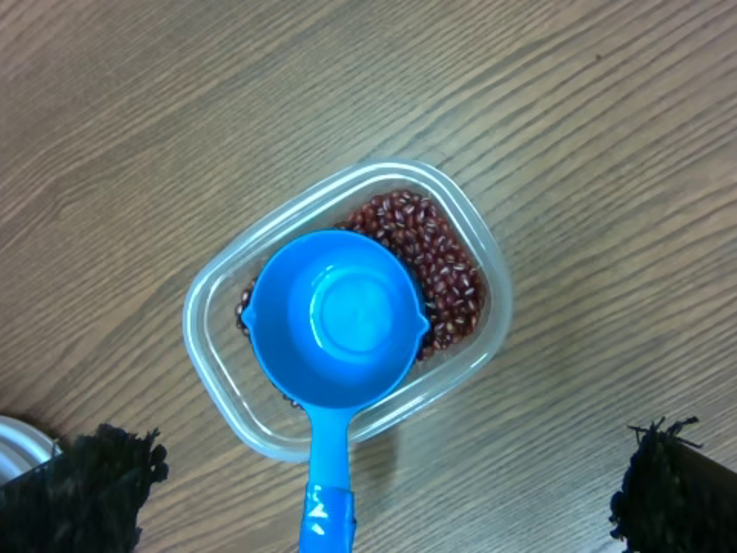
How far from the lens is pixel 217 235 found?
0.332 m

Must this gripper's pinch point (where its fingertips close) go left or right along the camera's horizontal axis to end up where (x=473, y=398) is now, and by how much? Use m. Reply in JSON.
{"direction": "right", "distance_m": 0.061}

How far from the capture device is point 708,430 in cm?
28.2

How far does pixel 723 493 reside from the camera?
2.70 inches

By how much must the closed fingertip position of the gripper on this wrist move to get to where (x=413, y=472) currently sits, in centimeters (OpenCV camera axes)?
(2.4, 9.0, 22.0)

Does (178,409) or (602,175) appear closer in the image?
(602,175)

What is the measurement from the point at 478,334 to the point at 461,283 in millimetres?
27

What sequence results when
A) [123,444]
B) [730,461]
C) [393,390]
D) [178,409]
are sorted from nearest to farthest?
[123,444] → [393,390] → [730,461] → [178,409]

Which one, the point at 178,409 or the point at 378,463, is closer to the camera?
the point at 378,463

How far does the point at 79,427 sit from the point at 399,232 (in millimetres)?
269

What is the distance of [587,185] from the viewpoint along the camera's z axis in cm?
29.0

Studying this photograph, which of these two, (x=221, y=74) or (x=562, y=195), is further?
(x=221, y=74)

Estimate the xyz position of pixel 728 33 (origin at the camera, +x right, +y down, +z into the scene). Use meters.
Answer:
(0.207, -0.140, 0.272)

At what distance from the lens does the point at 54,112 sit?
0.351m

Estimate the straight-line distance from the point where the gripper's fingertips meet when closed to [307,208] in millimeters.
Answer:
170

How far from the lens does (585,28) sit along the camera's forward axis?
28.7 centimetres

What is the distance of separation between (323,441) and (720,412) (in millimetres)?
232

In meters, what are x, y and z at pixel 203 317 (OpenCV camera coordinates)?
(-0.084, 0.021, 0.260)

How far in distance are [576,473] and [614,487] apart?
0.024 metres

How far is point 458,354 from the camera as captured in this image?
0.252 metres

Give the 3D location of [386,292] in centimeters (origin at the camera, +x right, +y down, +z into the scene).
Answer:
(1.0, 0.8, 26.4)

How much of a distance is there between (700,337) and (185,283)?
0.323m

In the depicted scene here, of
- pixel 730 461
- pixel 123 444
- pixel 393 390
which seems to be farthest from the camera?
pixel 730 461

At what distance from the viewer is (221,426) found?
336mm

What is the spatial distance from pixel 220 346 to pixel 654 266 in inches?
9.96

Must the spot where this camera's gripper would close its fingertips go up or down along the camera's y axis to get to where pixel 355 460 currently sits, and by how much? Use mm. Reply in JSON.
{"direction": "down", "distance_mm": 84}

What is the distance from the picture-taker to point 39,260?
35.6cm
